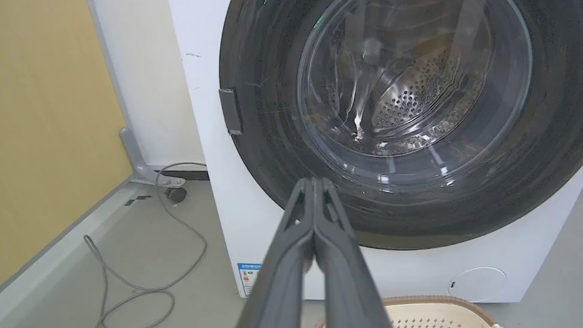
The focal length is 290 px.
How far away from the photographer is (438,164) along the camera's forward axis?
440 millimetres

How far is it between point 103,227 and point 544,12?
3.901 feet

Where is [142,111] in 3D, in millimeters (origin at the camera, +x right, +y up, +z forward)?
(-510, 179, 1029)

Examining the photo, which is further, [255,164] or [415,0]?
[255,164]

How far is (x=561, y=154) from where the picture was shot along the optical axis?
1.100 feet

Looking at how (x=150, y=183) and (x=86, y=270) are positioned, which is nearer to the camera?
(x=86, y=270)

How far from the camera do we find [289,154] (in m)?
0.431

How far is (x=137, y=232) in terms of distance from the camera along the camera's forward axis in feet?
3.060

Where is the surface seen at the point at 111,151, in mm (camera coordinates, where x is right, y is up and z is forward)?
(-588, 38, 986)

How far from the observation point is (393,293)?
56.8 centimetres

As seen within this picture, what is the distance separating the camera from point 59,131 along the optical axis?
0.806 m

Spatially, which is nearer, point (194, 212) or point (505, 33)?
point (505, 33)

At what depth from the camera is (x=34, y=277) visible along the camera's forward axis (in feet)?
2.505

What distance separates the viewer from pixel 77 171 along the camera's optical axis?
870 millimetres

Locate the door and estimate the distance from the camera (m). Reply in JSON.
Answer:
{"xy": [580, 112], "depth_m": 0.310}

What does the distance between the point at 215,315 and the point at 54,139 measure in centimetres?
62.6

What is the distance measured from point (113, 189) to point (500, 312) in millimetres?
1164

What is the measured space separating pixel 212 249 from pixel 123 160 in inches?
19.05
